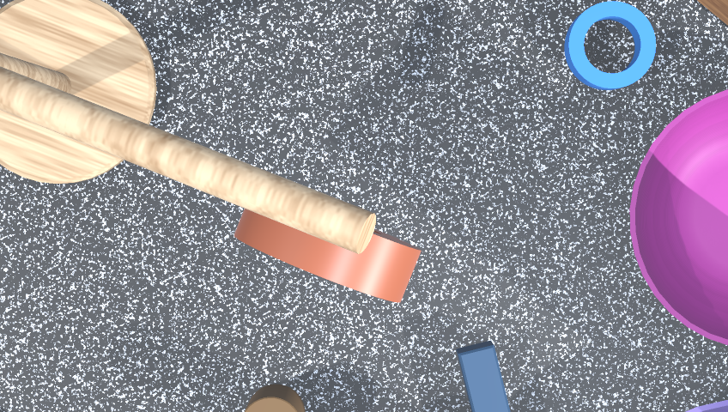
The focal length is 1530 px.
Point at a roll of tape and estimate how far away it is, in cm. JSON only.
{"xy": [334, 261], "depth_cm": 49.1}
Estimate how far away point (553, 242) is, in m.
0.879
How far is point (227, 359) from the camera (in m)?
0.880
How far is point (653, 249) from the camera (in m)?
0.859
